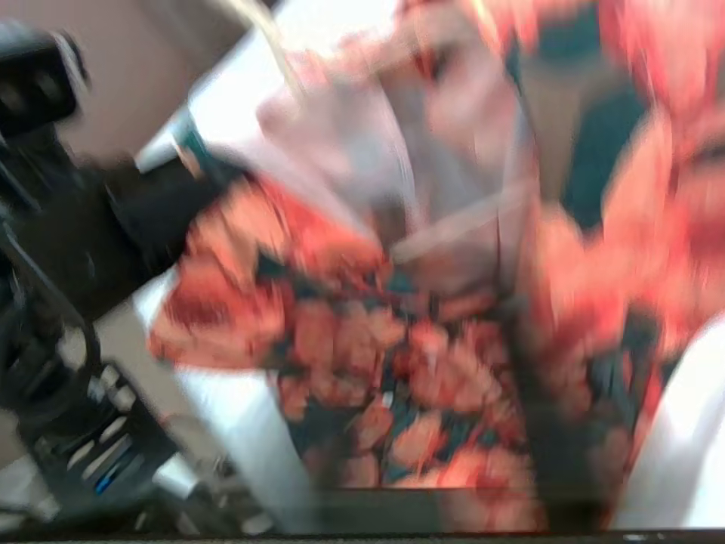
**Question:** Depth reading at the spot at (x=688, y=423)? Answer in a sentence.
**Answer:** I'd estimate 42.4 cm.

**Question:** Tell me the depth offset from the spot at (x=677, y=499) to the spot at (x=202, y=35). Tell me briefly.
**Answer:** Looks like 112.1 cm.

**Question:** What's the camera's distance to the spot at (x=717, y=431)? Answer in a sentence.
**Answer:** It's about 41.2 cm away.

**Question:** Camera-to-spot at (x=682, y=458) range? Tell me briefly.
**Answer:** Approximately 41.6 cm.

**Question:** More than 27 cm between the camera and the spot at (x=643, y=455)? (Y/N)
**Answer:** Y

